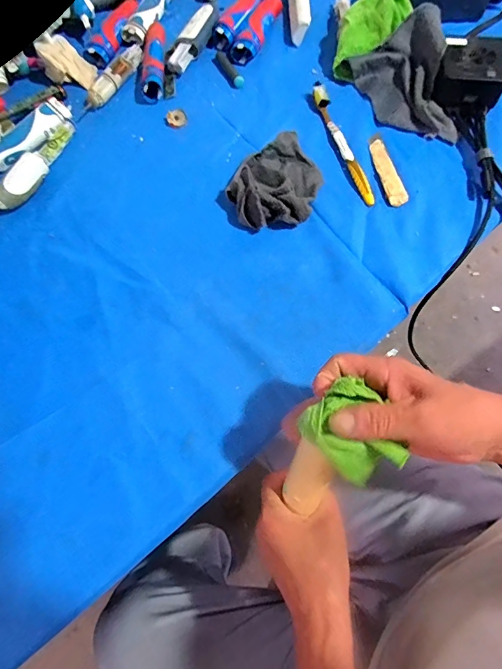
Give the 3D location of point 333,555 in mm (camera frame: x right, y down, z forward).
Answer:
(67, 180, 305)

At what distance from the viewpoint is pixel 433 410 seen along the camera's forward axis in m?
0.242

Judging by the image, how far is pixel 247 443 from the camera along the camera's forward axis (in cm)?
35.5

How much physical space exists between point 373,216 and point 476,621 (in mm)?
383

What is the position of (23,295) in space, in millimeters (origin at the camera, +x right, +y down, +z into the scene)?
(-253, -43, 416)

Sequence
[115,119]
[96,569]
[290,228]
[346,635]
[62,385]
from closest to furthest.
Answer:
[346,635]
[96,569]
[62,385]
[290,228]
[115,119]

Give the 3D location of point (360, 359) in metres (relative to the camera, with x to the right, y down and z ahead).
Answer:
(0.082, 0.018, 0.281)

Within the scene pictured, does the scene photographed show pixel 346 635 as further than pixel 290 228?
No

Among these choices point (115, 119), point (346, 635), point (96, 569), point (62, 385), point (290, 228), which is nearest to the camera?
point (346, 635)

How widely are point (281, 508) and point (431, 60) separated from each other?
0.539 m

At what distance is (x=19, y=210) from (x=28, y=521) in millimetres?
349

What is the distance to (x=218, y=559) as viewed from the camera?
74.2 cm

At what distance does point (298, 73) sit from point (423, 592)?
62.7cm

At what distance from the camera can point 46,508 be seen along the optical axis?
1.125 ft

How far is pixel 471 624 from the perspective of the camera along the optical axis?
0.957 ft

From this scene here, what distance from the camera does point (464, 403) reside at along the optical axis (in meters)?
0.246

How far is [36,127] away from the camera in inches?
18.80

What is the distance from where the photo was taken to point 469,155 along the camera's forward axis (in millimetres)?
441

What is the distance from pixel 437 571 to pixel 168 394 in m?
0.309

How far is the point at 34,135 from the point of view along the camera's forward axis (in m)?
0.477

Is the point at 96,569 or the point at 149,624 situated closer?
the point at 96,569

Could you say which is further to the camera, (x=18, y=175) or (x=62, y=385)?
(x=18, y=175)

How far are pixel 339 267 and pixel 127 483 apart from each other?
30.3cm
